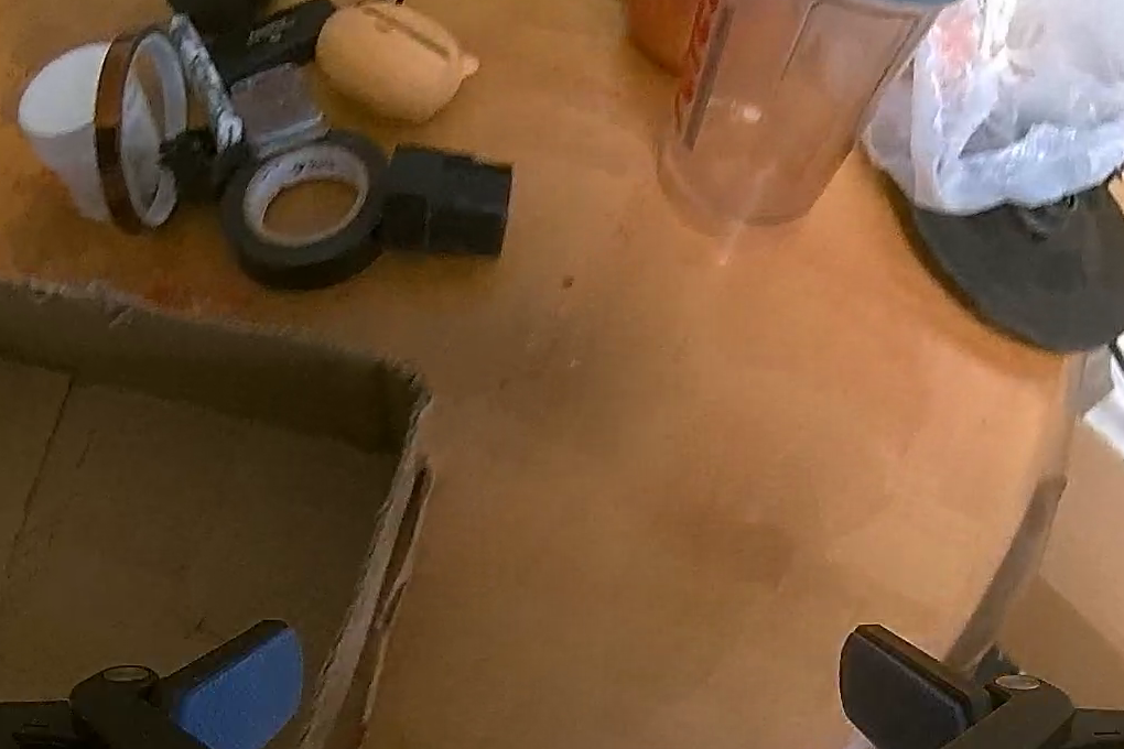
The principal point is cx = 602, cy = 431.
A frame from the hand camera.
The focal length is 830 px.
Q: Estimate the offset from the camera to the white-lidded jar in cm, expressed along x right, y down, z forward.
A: (-20.5, -12.8, 26.8)
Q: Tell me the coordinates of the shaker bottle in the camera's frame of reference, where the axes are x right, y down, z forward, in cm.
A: (7.6, -12.9, 22.8)
